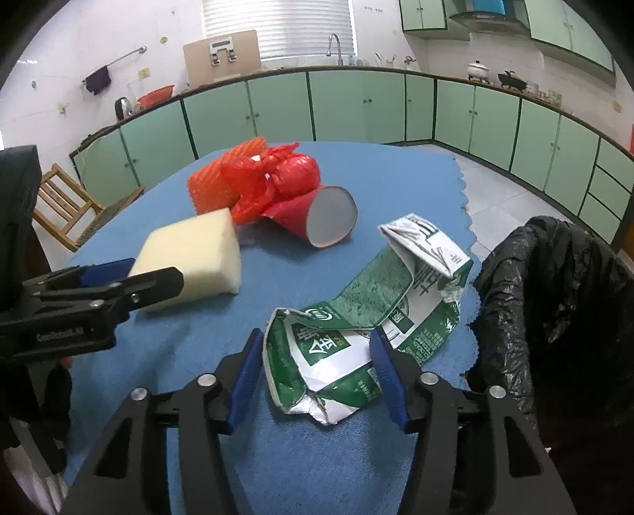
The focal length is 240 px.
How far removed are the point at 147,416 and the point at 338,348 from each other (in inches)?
3.67

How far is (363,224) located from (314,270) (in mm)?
71

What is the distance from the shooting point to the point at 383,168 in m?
0.317

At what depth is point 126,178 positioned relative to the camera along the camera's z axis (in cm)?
120.2

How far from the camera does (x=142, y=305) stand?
107mm

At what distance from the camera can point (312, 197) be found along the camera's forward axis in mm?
173

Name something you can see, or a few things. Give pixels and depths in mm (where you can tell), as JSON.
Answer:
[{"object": "red paper cup", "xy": [320, 218], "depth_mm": 183}, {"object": "black bag", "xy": [554, 284]}]

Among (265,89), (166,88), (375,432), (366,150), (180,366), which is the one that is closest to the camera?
(375,432)

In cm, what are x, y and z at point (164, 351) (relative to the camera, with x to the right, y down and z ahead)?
(-10.7, 5.7, 13.9)

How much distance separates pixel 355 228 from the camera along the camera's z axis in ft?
0.712

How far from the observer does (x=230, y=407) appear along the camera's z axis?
6.5 cm

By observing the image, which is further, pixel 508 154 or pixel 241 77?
pixel 508 154

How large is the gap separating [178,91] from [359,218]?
6.796 feet

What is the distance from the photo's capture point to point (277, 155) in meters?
0.193

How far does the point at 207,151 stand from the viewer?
4.610 ft

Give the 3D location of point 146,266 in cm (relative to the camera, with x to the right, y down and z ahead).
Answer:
(-13.4, -0.3, 15.6)

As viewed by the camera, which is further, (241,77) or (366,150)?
(241,77)
